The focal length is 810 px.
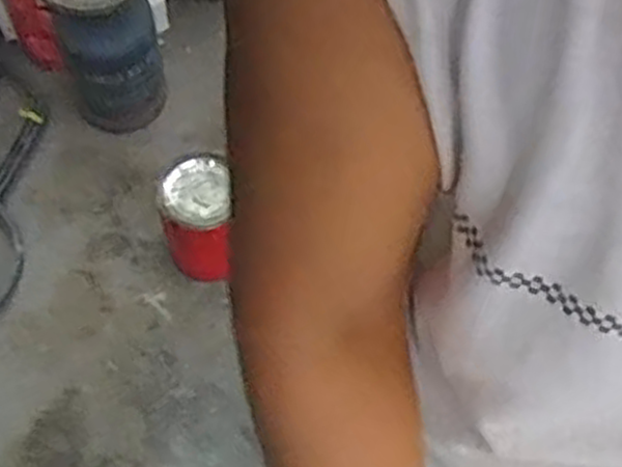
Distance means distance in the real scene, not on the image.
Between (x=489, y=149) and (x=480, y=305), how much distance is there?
0.238 feet

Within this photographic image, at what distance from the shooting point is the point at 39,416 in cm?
143.4

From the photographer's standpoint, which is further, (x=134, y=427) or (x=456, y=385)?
(x=134, y=427)

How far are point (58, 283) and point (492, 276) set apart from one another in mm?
1444

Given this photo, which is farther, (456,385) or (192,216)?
(192,216)

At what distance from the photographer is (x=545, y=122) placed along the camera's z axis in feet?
0.744

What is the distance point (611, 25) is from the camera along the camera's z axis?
0.204m

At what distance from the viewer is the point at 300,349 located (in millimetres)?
350

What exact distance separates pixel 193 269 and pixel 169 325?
0.118m

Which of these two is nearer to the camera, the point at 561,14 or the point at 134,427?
the point at 561,14

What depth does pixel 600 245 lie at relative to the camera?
25.0 cm

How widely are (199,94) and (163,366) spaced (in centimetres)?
64.0

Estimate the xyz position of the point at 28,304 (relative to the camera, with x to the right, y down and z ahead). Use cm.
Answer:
(-56.5, 14.4, 157.7)

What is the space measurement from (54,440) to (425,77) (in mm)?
1334

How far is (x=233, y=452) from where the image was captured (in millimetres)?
1443

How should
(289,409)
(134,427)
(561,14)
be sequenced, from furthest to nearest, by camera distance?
1. (134,427)
2. (289,409)
3. (561,14)

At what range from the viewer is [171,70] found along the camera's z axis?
1.797m

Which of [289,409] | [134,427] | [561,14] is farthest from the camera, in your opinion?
[134,427]

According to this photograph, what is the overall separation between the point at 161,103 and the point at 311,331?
150.9cm

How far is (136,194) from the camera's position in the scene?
1.714 metres

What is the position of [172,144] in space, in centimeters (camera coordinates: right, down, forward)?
(-30.7, -18.9, 179.3)

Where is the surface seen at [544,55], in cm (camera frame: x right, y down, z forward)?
(5.9, -4.4, 21.5)

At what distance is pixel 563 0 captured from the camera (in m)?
0.205
